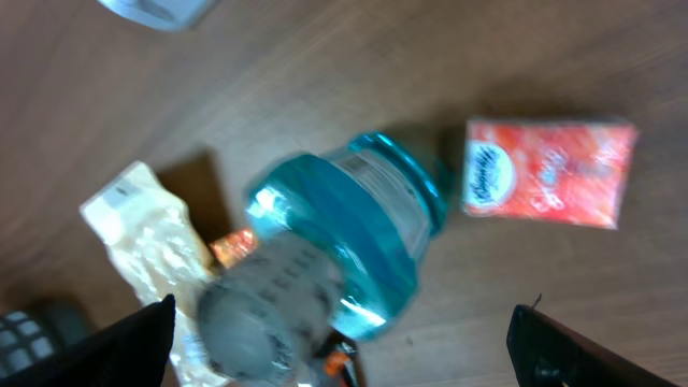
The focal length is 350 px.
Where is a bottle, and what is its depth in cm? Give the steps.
Pixel: (355, 199)
Opposite edges: (303, 153), (416, 290)
Size in the image = √((416 − 303)² + (290 − 153)²) = 178 px
True size ≈ 6.7 cm
Distance = focal length × true size ÷ size in the image = 350 × 6.7 ÷ 178 = 13.2 cm
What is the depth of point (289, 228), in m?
0.115
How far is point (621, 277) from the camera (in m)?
0.199
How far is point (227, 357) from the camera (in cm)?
8.5
